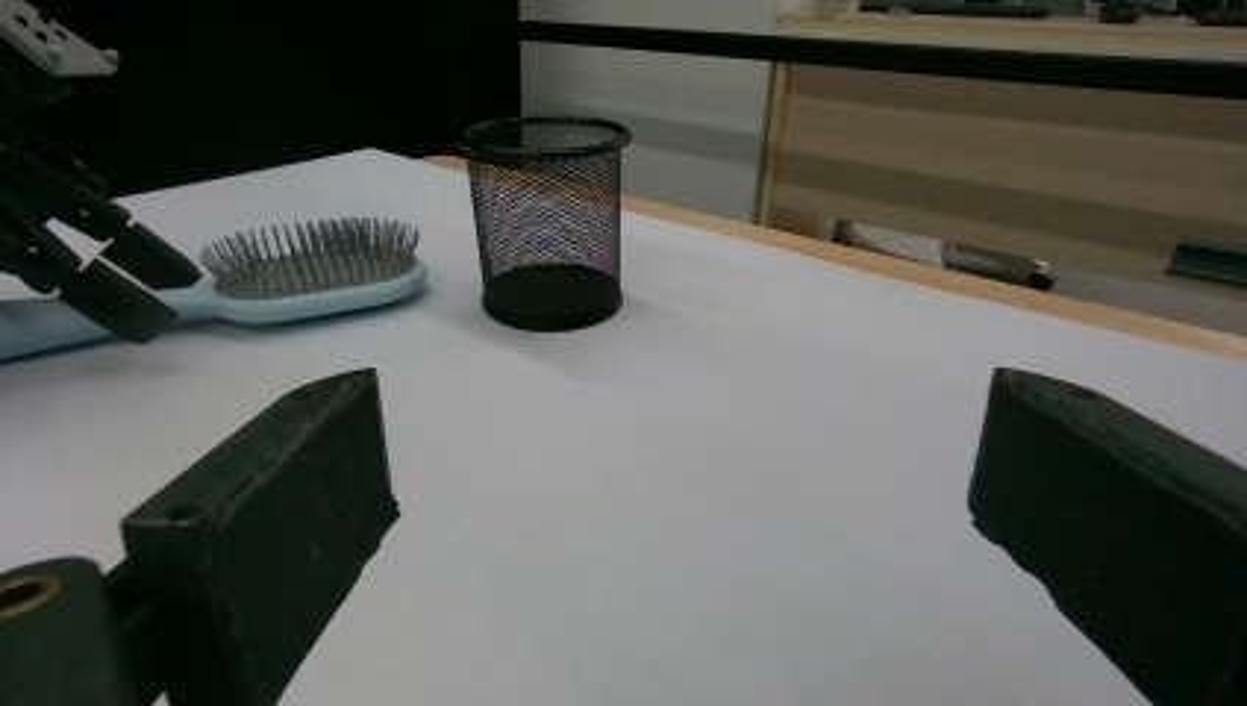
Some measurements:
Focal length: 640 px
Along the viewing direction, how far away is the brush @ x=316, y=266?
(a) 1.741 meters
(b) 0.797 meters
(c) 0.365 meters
(c)
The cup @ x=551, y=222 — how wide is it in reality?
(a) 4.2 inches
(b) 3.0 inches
(b)
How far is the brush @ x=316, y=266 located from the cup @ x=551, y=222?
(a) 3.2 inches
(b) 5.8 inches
(b)
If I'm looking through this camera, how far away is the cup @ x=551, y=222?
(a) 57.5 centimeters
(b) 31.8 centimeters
(b)
